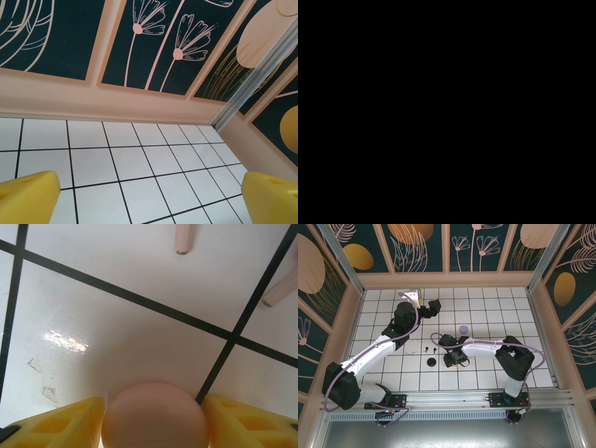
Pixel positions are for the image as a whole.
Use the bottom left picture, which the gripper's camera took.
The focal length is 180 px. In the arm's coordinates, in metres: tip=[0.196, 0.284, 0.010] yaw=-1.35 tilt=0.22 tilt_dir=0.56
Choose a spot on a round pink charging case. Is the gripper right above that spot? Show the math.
Round pink charging case: at (154, 415)
Where the gripper would land: (152, 406)
Offset right in the picture ≈ 0.003 m
Offset up in the picture ≈ 0.008 m (measured in the arm's xy plane; from this camera angle, the point appears below the landing spot)
Picture right, in the arm's axes = (cos(yaw), sin(yaw)) = (cos(-1.35), sin(-1.35)) = (0.219, -0.976)
Picture up, in the arm's axes = (-sin(yaw), cos(yaw)) = (0.976, 0.219)
Move = offset right × picture right + offset up × picture up = 0.003 × (0.219, -0.976) + 0.008 × (0.976, 0.219) = (0.008, -0.001) m
New position = tip + move = (0.196, 0.284) + (0.008, -0.001) = (0.204, 0.283) m
Distance to move = √(0.008² + (-0.001)²) = 0.008 m
Lined up (within 0.02 m)? 0.008 < 0.02, so yes
